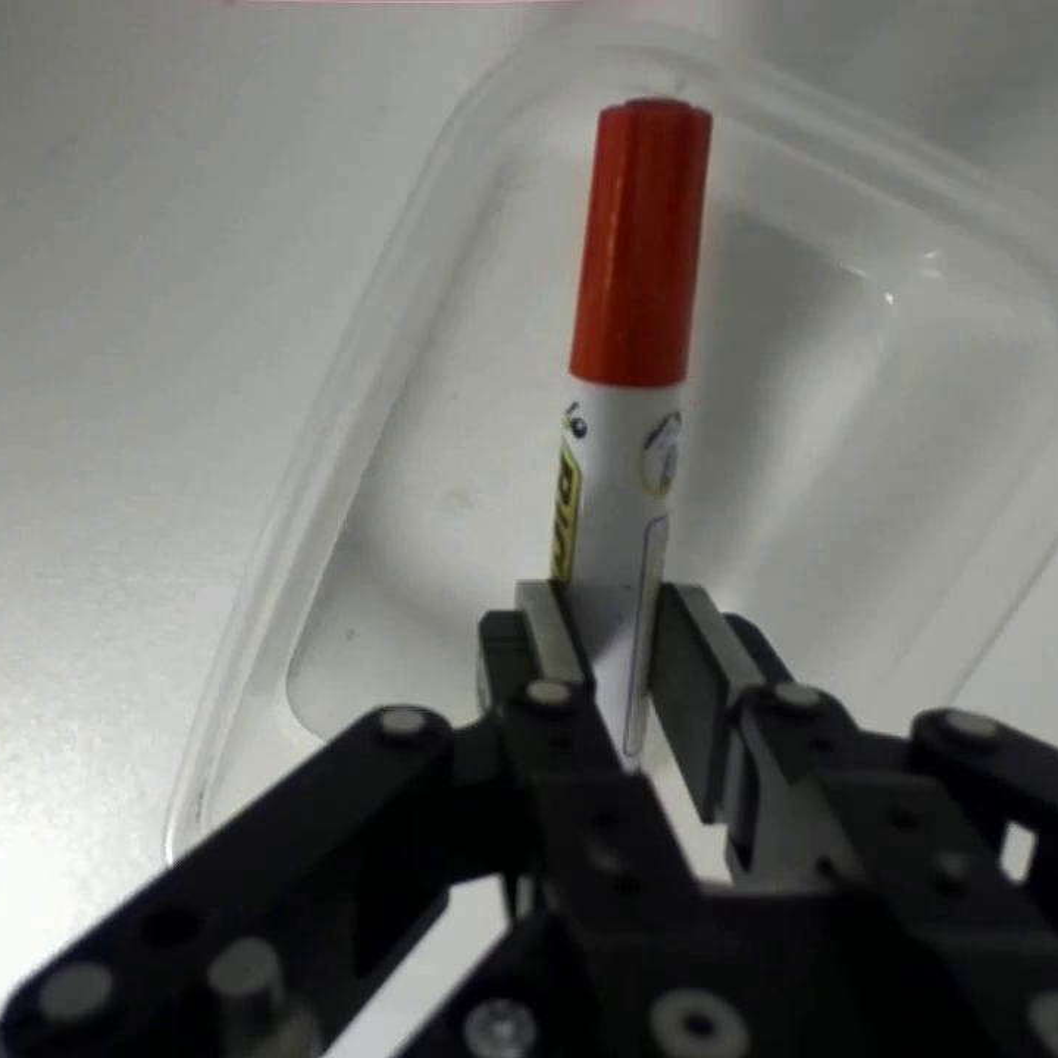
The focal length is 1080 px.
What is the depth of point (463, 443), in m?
0.22
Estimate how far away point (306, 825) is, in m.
0.10
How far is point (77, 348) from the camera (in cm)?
21.0
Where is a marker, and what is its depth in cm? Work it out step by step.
Location: (623, 420)
Endpoints: (564, 423), (679, 437)
Span in the image = sqrt((679 - 564)^2 + (437 - 423)^2) = 116 px
Real span ≈ 1.7 cm
Depth = focal length * real span / span in the image = 1080 * 1.7 / 116 = 15.8 cm
